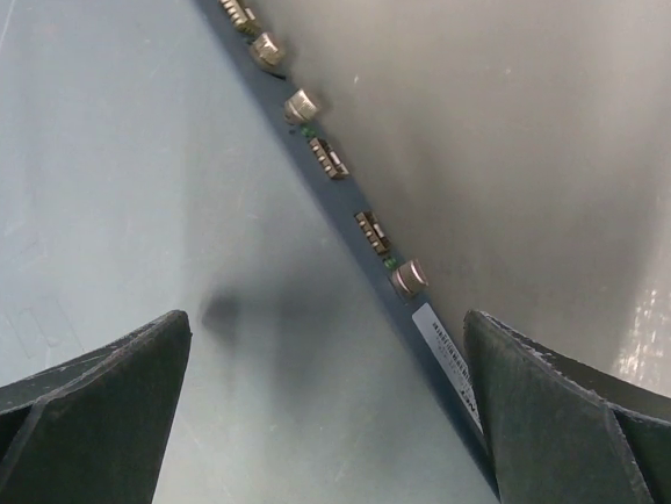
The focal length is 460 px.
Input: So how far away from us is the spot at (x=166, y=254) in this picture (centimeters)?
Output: about 15.6 centimeters
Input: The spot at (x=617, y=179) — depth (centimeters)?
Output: about 13.2 centimeters
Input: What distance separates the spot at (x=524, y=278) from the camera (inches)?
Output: about 5.8 inches
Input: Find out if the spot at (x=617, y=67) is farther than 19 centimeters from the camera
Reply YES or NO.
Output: NO
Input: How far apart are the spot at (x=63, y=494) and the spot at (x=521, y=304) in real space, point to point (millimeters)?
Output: about 131 millimeters
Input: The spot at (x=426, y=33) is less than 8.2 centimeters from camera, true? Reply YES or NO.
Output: NO
